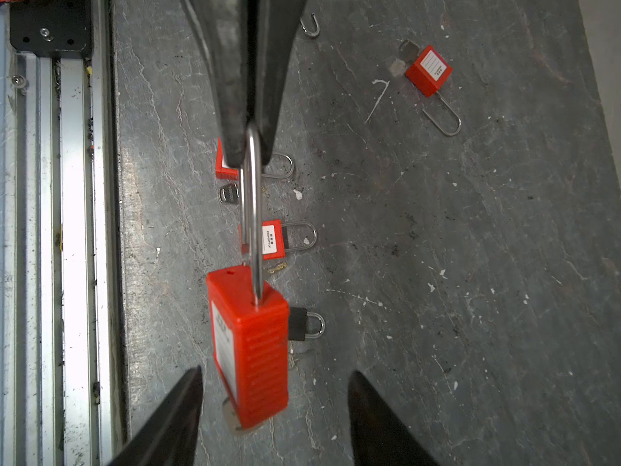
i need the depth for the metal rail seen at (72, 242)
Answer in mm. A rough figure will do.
~230 mm
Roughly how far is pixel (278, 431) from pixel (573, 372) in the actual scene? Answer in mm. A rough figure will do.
~403 mm
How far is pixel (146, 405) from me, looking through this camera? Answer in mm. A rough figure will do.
~236 mm
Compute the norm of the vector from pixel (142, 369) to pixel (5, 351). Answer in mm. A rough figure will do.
~119 mm
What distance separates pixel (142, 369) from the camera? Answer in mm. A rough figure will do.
~239 mm
